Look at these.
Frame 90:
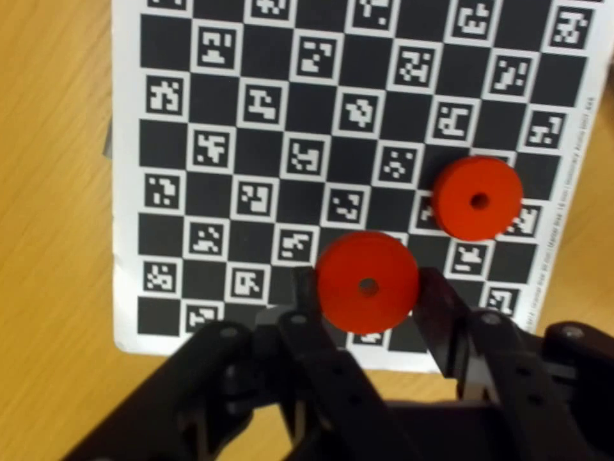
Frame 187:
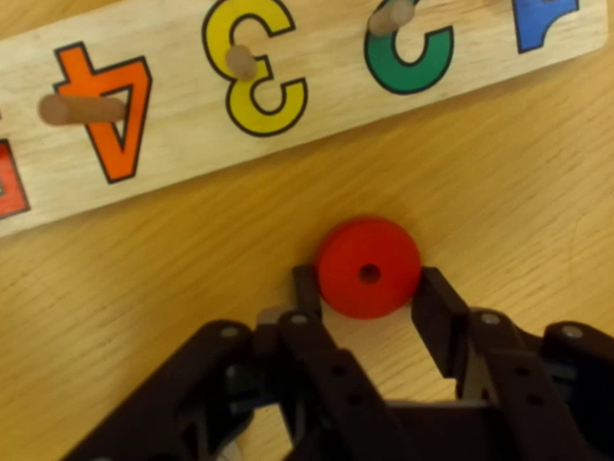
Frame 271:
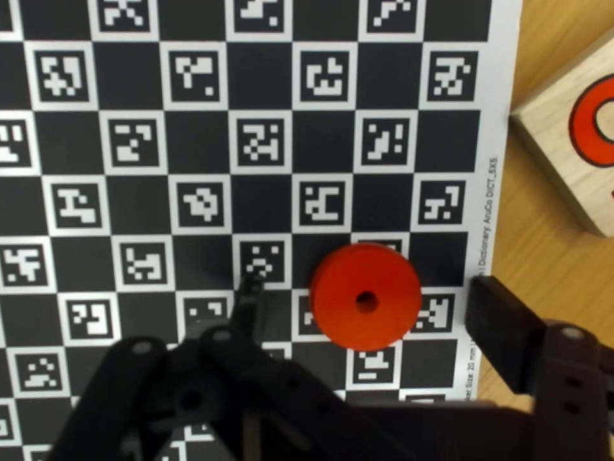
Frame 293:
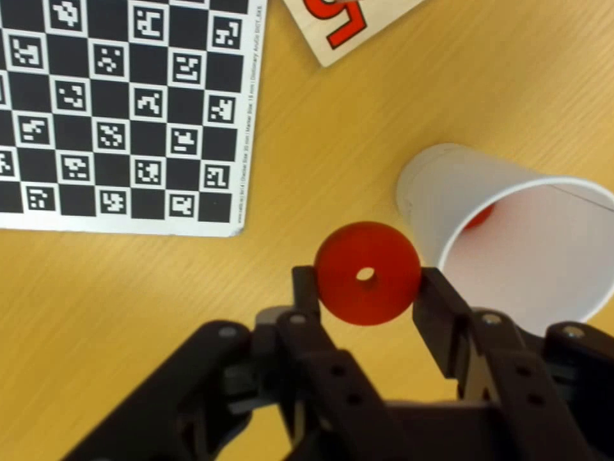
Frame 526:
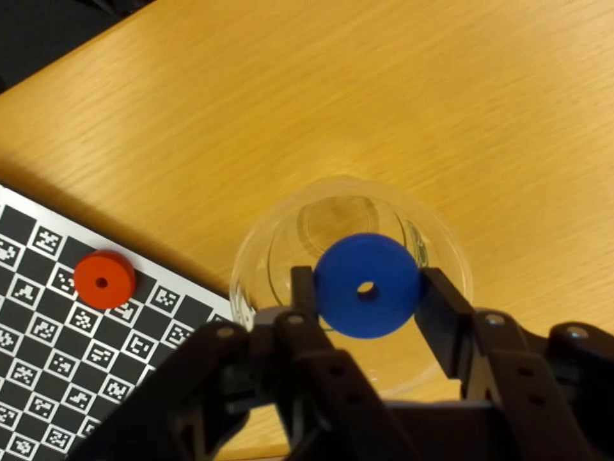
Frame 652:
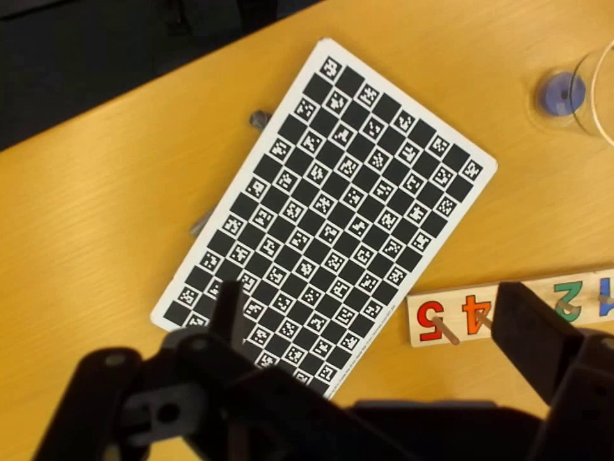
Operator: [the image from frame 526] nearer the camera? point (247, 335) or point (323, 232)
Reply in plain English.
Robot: Between point (247, 335) and point (323, 232), the lens is nearest to point (247, 335).
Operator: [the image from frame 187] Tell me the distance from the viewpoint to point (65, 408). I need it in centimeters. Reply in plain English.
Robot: Point (65, 408) appears at a camera distance of 17.7 centimeters.
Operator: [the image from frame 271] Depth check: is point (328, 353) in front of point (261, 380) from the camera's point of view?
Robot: no
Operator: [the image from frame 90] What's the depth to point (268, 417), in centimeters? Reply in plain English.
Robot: From the lens, point (268, 417) is about 25.3 centimeters away.
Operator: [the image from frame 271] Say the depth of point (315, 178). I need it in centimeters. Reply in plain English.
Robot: Point (315, 178) sits 15.3 centimeters from the camera.
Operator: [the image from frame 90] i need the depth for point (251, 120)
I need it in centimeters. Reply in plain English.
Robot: Measured from the camera, point (251, 120) is 19.5 centimeters away.
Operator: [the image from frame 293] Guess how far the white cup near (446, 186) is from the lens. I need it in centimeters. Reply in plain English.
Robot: The white cup near (446, 186) is at a depth of 23.5 centimeters.
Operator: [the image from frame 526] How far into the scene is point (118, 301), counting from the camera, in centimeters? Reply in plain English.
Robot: Point (118, 301) is at a depth of 28.3 centimeters.
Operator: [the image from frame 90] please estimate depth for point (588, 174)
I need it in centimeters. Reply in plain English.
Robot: The depth of point (588, 174) is 21.7 centimeters.
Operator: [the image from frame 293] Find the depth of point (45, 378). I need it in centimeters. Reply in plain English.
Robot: Looking through the camera, point (45, 378) is about 33.6 centimeters away.
